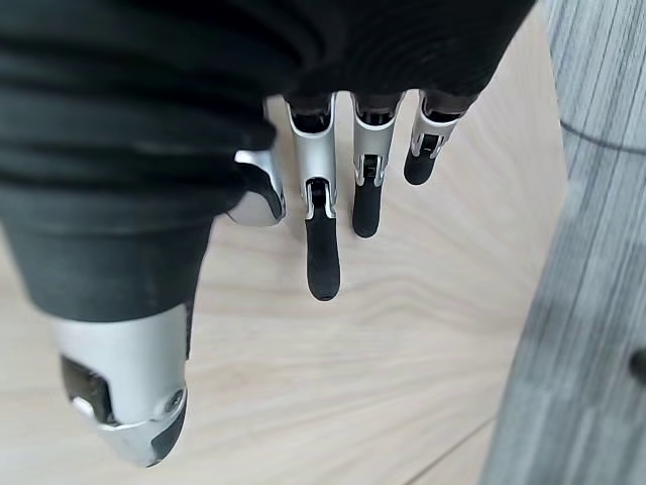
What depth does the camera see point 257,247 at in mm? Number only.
158

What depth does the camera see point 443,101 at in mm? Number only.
117

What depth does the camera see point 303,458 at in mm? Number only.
231

